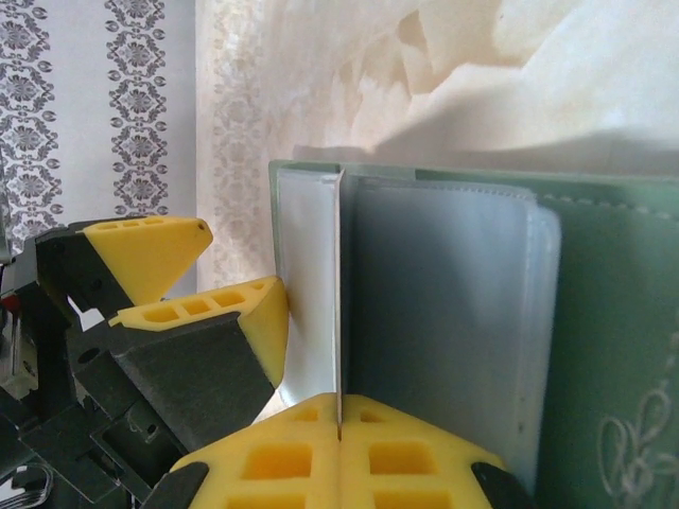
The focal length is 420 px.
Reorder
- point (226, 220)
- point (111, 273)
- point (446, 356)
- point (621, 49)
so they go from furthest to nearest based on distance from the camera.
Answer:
point (226, 220) > point (111, 273) > point (446, 356) > point (621, 49)

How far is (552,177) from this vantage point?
0.067 m

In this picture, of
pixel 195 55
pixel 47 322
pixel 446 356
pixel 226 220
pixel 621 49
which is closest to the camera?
pixel 621 49

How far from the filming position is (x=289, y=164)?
0.182 meters

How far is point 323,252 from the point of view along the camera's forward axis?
0.136m

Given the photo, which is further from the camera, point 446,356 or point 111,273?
point 111,273

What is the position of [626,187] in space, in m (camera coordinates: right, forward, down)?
(0.039, 0.057, -0.010)

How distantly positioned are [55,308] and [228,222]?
18.3 cm

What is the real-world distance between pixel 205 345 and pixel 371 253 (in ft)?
0.198

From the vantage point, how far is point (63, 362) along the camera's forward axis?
0.511 feet

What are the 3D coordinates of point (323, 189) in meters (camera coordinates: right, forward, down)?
(-0.005, 0.134, -0.022)

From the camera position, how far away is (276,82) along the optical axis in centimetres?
20.6

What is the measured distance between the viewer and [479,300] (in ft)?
0.256

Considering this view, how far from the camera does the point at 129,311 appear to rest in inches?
5.32

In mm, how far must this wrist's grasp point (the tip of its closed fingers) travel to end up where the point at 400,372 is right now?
19

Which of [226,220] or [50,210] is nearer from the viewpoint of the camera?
[226,220]

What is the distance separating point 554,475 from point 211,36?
440mm

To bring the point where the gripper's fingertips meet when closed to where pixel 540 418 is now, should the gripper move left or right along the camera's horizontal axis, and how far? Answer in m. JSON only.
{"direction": "right", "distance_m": 0.033}

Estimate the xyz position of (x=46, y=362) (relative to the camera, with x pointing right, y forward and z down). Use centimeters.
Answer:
(-10.8, 15.2, 3.8)

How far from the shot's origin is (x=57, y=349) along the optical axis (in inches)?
6.43

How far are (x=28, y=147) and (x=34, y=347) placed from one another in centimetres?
50.3

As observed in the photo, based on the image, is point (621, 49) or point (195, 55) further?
point (195, 55)

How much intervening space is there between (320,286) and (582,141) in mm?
93

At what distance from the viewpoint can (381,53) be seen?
0.114 meters

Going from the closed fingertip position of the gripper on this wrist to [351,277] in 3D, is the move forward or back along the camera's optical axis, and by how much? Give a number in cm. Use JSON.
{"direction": "forward", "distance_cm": 2.7}

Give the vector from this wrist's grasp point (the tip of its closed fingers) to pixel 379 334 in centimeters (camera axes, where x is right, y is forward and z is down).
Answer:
(1.0, 1.7, -1.5)
